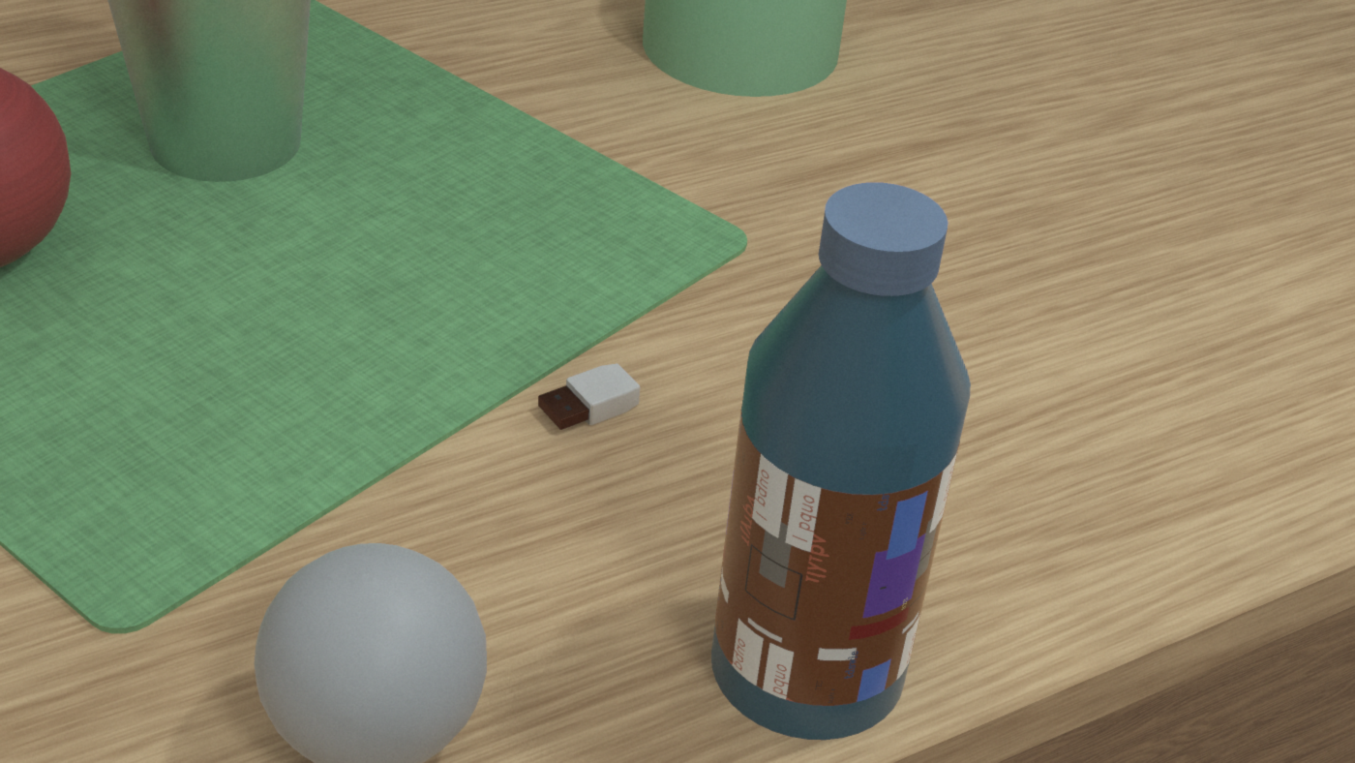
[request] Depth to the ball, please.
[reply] 44.9 centimetres
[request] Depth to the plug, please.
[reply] 60.4 centimetres
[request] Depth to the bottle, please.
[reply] 44.4 centimetres
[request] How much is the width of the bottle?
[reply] 5.7 centimetres
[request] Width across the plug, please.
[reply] 1.8 centimetres
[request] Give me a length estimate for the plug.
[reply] 3.3 centimetres
